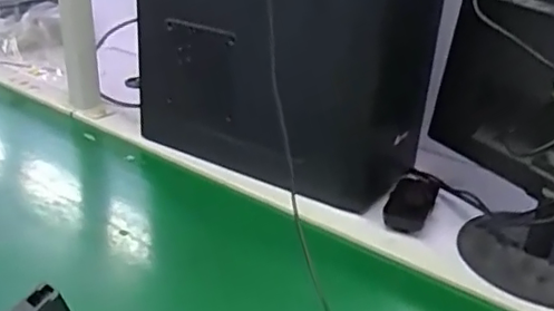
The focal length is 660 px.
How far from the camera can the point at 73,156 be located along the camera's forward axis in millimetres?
1038

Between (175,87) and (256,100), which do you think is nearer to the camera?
(256,100)

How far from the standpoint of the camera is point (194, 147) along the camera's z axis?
935mm

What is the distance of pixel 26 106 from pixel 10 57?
187 millimetres

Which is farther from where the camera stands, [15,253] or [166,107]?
[166,107]

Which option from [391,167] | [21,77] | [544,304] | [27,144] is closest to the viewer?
[544,304]

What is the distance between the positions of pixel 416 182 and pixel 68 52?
34.53 inches

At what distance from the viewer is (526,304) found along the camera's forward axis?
0.678m

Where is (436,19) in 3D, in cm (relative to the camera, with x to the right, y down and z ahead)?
(19.4, -16.6, 81.7)

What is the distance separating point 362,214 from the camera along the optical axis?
0.817 meters

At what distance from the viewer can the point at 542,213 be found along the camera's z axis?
2.362 feet

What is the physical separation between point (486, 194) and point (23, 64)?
90.9 cm

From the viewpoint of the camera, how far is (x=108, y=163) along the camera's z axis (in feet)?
3.206

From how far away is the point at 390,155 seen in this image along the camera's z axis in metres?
0.923

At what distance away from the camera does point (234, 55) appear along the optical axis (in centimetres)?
86.5

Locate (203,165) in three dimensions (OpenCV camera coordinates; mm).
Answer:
(-104, 14, 922)

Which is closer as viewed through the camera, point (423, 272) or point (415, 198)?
point (423, 272)

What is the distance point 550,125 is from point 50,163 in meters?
0.740

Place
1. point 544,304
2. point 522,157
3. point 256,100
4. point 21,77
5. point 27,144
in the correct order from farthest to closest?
point 21,77
point 27,144
point 256,100
point 522,157
point 544,304

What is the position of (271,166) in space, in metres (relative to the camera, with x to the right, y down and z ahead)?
(-0.008, 0.015, 0.862)

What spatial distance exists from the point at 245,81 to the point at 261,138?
7.7 centimetres

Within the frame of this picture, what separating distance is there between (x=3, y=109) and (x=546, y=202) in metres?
0.924

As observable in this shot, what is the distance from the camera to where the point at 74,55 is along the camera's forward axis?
4.663 feet
